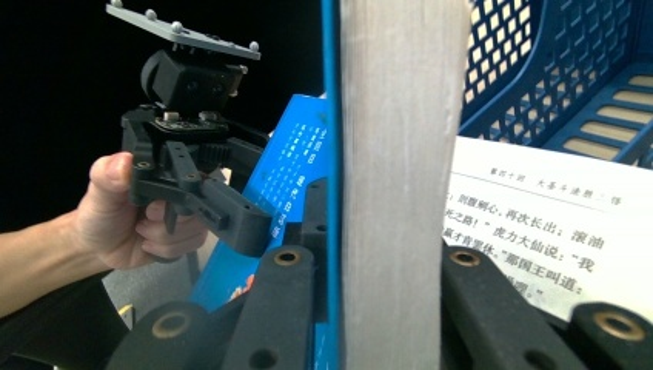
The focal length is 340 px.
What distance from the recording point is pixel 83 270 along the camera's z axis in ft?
0.895

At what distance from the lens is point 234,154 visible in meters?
0.227

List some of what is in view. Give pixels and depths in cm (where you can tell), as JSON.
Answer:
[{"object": "rack", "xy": [555, 62], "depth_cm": 24.8}, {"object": "white printed page", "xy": [555, 201]}]

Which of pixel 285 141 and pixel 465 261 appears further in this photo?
pixel 285 141

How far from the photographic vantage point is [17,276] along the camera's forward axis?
0.890 feet

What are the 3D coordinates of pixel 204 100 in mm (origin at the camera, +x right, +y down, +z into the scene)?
(-83, -57, 229)

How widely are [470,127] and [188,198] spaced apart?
0.614ft

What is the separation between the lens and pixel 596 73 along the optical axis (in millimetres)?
286

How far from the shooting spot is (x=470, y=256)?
0.256ft

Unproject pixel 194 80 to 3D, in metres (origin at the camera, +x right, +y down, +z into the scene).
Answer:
(-0.084, -0.066, 0.214)

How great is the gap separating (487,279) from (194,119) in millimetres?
215

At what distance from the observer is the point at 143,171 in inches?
6.53

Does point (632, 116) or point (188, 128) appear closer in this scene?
point (188, 128)

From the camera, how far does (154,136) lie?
20.5 centimetres

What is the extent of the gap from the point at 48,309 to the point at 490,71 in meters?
0.514

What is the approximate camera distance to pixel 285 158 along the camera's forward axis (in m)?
0.193

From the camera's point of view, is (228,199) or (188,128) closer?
(228,199)
